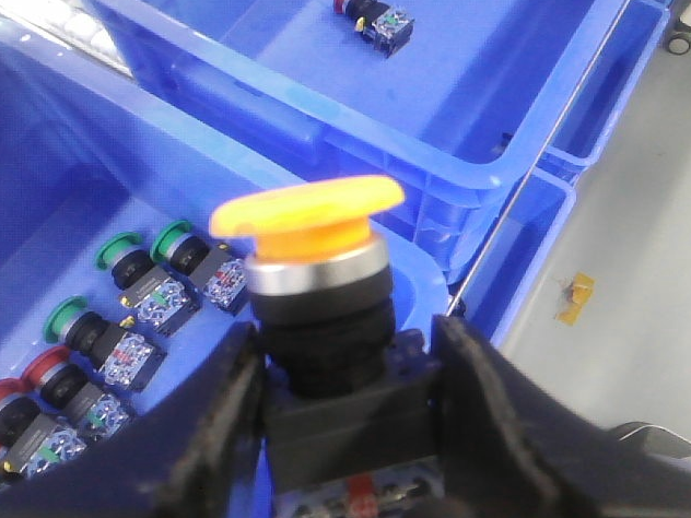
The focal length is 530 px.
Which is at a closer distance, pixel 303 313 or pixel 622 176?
pixel 303 313

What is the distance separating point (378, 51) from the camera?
1.644 feet

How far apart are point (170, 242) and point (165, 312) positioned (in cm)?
5.2

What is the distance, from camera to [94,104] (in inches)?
12.04

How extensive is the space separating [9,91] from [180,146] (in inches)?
5.78

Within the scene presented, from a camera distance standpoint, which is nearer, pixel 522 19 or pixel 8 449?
pixel 8 449

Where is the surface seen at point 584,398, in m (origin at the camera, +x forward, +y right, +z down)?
(0.962, 0.420, 0.244)

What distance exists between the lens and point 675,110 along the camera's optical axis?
45.10 inches

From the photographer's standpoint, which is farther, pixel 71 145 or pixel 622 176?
pixel 622 176

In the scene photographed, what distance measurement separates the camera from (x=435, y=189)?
0.288 metres

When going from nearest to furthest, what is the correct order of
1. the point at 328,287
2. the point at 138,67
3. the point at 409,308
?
the point at 328,287, the point at 409,308, the point at 138,67

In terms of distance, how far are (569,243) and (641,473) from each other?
107.2cm

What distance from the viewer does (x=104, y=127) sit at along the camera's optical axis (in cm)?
33.1

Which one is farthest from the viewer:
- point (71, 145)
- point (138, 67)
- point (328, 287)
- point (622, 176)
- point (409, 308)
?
point (622, 176)

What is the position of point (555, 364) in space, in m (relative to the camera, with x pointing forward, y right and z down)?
(0.986, 0.381, 0.190)

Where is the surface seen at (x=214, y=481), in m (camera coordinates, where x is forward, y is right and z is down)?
(0.075, -0.018, 0.030)

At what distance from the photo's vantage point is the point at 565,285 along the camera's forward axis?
1.027 meters

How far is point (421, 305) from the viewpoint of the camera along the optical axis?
0.824 feet

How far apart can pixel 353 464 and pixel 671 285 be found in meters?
1.079

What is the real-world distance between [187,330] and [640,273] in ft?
2.984

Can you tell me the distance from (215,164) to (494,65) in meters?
0.321

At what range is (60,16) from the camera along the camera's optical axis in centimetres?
53.4

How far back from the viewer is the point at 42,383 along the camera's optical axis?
0.356 m
